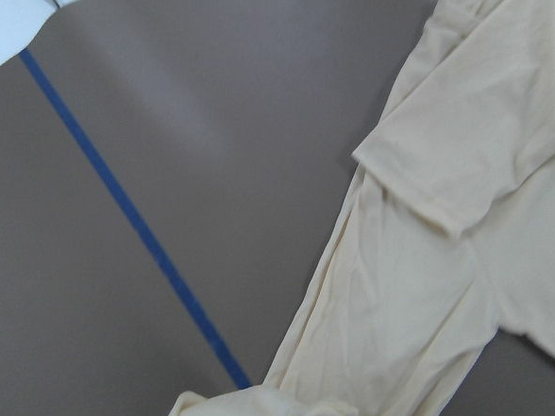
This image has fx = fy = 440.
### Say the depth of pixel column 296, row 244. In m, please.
0.331

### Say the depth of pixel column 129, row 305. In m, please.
0.332

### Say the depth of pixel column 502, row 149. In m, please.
0.332

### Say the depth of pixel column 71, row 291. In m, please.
0.340

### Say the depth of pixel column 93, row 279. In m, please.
0.341

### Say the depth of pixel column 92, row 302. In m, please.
0.336

